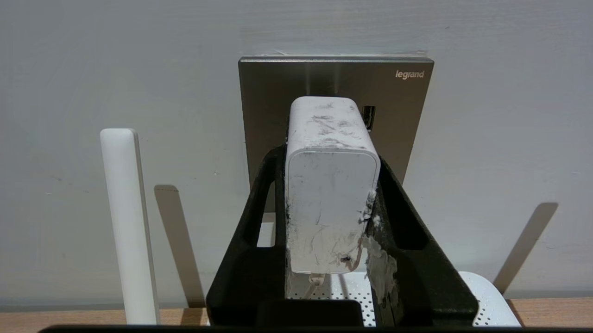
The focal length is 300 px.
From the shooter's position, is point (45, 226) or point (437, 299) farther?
point (45, 226)

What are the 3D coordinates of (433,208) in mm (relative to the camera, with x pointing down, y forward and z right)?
(25, 196, 90)

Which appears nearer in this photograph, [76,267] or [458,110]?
[458,110]

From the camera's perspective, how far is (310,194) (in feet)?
0.34

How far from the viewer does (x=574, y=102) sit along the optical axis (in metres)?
0.16

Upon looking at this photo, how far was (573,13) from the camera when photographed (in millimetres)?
138

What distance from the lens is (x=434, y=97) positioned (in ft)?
0.51

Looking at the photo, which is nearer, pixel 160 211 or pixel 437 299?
pixel 437 299

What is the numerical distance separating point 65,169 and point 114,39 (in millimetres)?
85

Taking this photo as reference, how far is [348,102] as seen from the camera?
0.417 feet

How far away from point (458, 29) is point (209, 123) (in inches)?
5.09

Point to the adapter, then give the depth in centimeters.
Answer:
(330, 185), 10.3 centimeters

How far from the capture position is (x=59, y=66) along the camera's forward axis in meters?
0.14

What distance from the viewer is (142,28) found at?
13.4 cm

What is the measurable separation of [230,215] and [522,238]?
0.21 meters

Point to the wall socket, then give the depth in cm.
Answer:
(336, 80), 14.1 cm

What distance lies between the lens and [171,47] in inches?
5.46

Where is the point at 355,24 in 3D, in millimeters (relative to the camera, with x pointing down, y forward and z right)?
(-66, 135, 27)

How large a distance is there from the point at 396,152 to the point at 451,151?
0.04m
